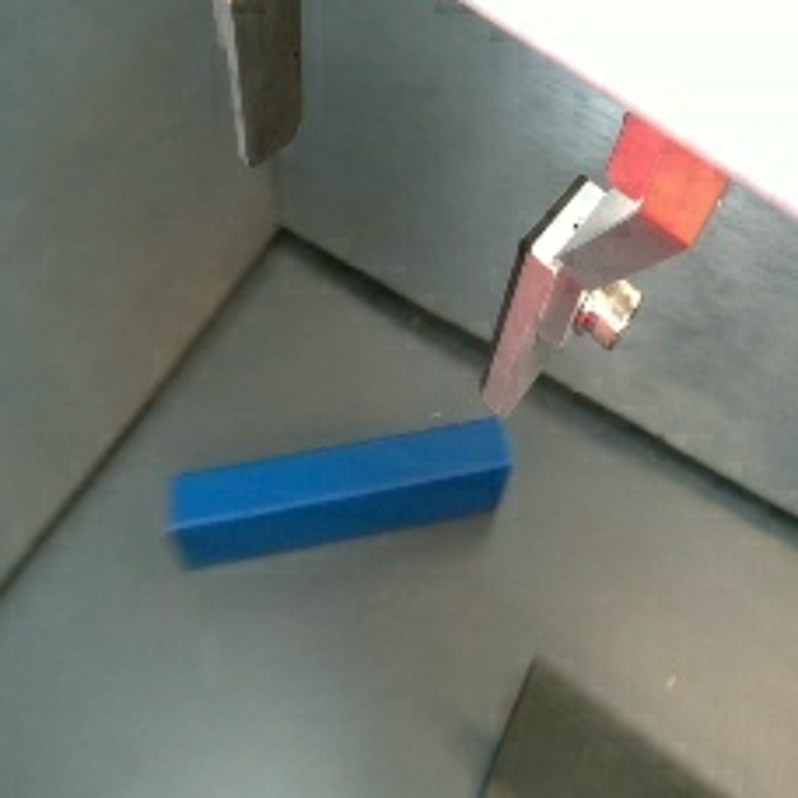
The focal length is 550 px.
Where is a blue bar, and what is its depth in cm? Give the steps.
Location: (341, 495)
Endpoints: (168, 524), (509, 463)
Apparent size = √((509 − 168)² + (524 − 463)²) = 346 px
True size ≈ 14.8 cm
Distance = focal length × true size ÷ apparent size = 550 × 14.8 ÷ 346 = 23.5 cm
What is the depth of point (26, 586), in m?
0.248
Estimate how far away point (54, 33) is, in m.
0.271
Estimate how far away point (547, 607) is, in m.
0.242
